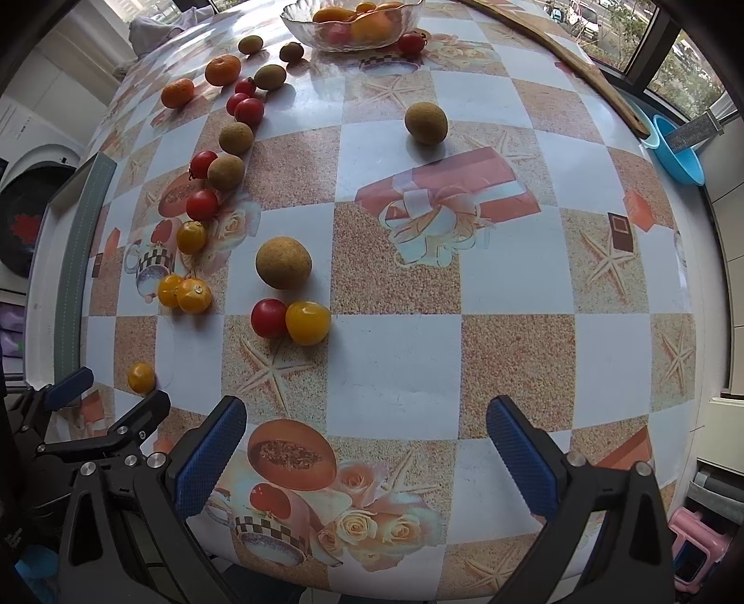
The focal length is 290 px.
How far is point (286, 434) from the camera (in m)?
0.141
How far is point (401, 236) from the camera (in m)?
0.144
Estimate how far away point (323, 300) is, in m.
0.147
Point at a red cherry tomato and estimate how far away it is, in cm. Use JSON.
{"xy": [267, 315], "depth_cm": 13.3}
